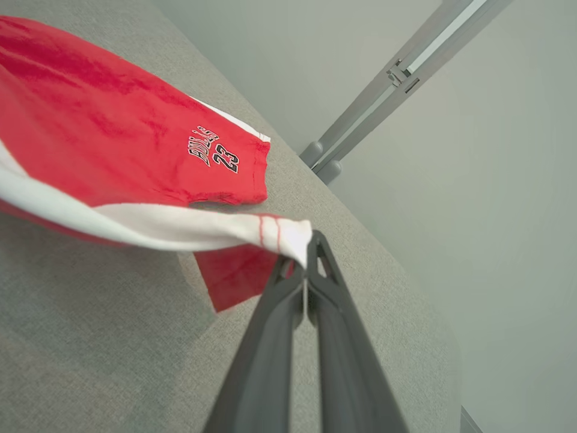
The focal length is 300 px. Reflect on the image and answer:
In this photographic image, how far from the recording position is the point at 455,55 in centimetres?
54.3

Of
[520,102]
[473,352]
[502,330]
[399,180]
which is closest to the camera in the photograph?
[520,102]

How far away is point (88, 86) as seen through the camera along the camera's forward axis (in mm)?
284

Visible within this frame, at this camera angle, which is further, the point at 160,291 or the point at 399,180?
the point at 399,180

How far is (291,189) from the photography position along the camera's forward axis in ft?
1.323

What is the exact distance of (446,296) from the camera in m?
0.823

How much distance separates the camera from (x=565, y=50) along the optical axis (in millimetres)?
465

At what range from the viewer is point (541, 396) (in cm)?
83.6

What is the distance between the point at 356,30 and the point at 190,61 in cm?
36.4

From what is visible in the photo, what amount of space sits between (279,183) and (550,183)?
22.26 inches

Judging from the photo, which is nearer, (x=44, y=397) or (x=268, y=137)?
(x=44, y=397)

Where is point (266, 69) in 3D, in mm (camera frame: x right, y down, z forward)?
(-53, -361, 729)

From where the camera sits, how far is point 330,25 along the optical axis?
615 mm

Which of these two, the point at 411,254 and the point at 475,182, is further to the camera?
the point at 411,254

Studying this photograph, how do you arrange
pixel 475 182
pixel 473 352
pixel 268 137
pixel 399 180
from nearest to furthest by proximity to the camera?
pixel 268 137 < pixel 475 182 < pixel 399 180 < pixel 473 352

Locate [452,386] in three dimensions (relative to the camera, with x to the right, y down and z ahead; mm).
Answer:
(231, 240, 408)

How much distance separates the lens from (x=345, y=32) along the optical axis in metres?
0.609

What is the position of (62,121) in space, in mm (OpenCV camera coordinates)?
(-195, -82, 255)

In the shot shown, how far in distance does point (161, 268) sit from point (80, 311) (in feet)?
0.210

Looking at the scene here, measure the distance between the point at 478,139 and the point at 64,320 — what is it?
0.709m

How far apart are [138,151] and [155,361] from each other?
19.0cm

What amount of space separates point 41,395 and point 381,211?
73.6 centimetres

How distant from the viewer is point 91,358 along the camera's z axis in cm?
20.6
